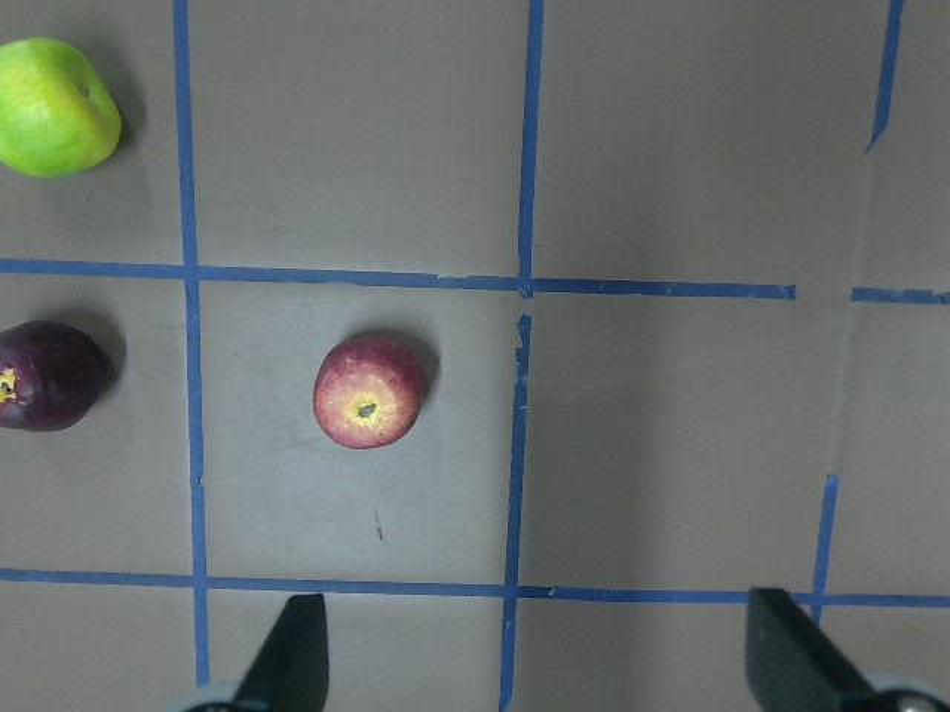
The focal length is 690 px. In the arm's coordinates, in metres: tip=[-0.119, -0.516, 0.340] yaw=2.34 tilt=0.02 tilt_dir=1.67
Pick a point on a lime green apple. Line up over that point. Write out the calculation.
Lime green apple: at (57, 106)
Where the gripper would land: (491, 376)
Error right in the image ≈ -0.258 m
Error up in the image ≈ 0.180 m
Image right, in the arm's axes = (cos(yaw), sin(yaw)) = (cos(2.34), sin(2.34)) = (-0.696, 0.718)
Image up, in the arm's axes = (-sin(yaw), cos(yaw)) = (-0.718, -0.696)
Move = error right * image right + error up * image up = -0.258 * (-0.696, 0.718) + 0.180 * (-0.718, -0.696) = (0.050, -0.311) m
New position = tip + move = (-0.119, -0.516) + (0.050, -0.311) = (-0.069, -0.827) m
Distance to move = sqrt(0.050^2 + (-0.311)^2) = 0.315 m
Lined up before moving (within 0.02 m)? 0.315 >= 0.02, so no
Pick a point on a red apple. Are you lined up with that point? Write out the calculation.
Red apple: at (368, 392)
Where the gripper would land: (491, 376)
Error right in the image ≈ -0.081 m
Error up in the image ≈ 0.001 m
Image right, in the arm's axes = (cos(yaw), sin(yaw)) = (cos(2.34), sin(2.34)) = (-0.696, 0.718)
Image up, in the arm's axes = (-sin(yaw), cos(yaw)) = (-0.718, -0.696)
Move = error right * image right + error up * image up = -0.081 * (-0.696, 0.718) + 0.001 * (-0.718, -0.696) = (0.056, -0.059) m
New position = tip + move = (-0.119, -0.516) + (0.056, -0.059) = (-0.063, -0.575) m
Distance to move = sqrt(0.056^2 + (-0.059)^2) = 0.081 m
Lined up (within 0.02 m)? 0.081 >= 0.02, so no
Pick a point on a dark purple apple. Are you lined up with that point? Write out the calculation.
Dark purple apple: at (48, 374)
Where the gripper would land: (491, 376)
Error right in the image ≈ -0.286 m
Error up in the image ≈ 0.017 m
Image right, in the arm's axes = (cos(yaw), sin(yaw)) = (cos(2.34), sin(2.34)) = (-0.696, 0.718)
Image up, in the arm's axes = (-sin(yaw), cos(yaw)) = (-0.718, -0.696)
Move = error right * image right + error up * image up = -0.286 * (-0.696, 0.718) + 0.017 * (-0.718, -0.696) = (0.187, -0.217) m
New position = tip + move = (-0.119, -0.516) + (0.187, -0.217) = (0.068, -0.733) m
Distance to move = sqrt(0.187^2 + (-0.217)^2) = 0.286 m
Lined up (within 0.02 m)? 0.286 >= 0.02, so no
